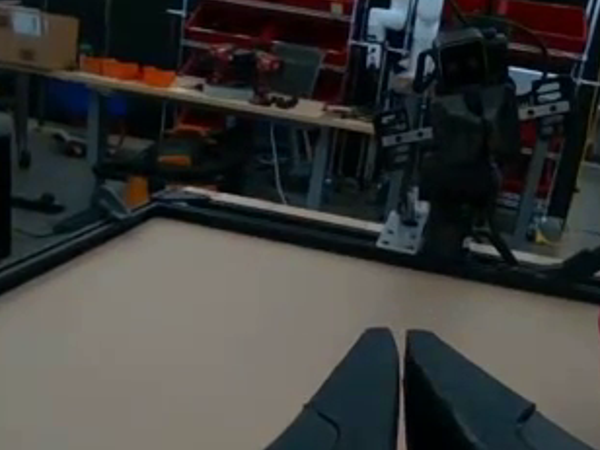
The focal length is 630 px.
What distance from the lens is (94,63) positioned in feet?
10.199

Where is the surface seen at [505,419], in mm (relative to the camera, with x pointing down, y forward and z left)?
(23, 70, -24)

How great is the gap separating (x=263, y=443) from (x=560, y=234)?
335.7cm

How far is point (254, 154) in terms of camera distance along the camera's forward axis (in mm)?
3323

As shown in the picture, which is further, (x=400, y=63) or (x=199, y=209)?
(x=400, y=63)

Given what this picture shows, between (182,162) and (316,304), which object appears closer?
(316,304)

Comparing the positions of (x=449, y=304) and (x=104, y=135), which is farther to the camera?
(x=104, y=135)

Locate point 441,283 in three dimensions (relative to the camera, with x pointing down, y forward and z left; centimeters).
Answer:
(6.9, 72.9, -16.7)

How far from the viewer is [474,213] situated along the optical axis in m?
0.739

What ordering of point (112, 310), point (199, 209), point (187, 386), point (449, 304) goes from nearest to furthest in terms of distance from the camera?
1. point (187, 386)
2. point (112, 310)
3. point (449, 304)
4. point (199, 209)

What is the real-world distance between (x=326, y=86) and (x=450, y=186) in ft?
10.125

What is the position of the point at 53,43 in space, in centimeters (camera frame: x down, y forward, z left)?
(-81.0, 296.0, 109.7)

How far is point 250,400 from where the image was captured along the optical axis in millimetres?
457

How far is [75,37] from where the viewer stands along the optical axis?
9.935 ft

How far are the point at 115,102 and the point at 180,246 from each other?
10.648 feet

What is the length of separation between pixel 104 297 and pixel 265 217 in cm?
30.9

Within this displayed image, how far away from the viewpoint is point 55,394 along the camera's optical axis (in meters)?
0.439

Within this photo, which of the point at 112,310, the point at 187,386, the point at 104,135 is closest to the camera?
the point at 187,386

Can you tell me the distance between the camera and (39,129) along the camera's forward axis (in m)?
4.230

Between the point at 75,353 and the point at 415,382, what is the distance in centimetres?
45.1

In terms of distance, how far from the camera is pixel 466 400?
0.076m

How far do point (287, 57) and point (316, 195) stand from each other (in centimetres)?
79.2

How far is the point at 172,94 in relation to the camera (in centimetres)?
283.8
